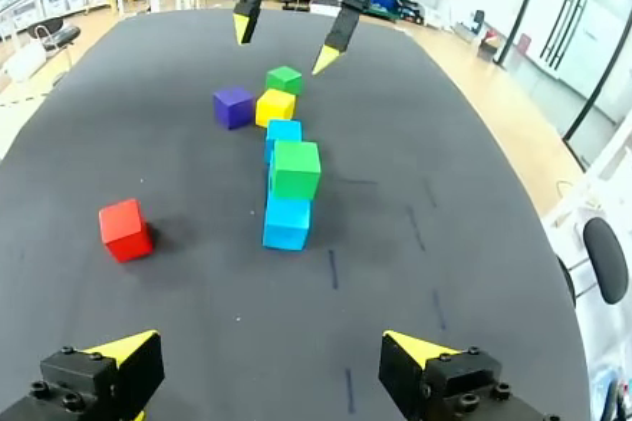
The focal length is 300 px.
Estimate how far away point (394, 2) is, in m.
3.021
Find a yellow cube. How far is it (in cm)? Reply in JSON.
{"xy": [277, 104], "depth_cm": 27.8}
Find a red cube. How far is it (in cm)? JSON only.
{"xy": [124, 229], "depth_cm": 18.6}
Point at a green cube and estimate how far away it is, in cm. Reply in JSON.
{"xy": [293, 168], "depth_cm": 19.0}
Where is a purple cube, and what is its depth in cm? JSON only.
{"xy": [233, 102], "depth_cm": 27.4}
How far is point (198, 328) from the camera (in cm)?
18.6
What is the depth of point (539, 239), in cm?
26.6
